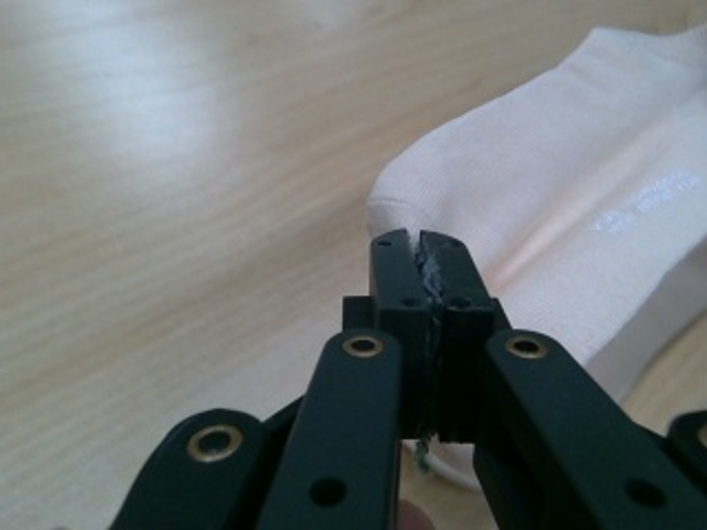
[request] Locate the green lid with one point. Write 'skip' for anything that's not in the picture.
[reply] skip
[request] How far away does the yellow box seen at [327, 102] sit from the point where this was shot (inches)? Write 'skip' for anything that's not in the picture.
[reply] skip
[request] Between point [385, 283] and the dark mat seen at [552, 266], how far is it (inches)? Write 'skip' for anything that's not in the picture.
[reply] skip
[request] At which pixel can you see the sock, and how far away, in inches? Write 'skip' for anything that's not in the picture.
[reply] [606, 208], 5.5 inches
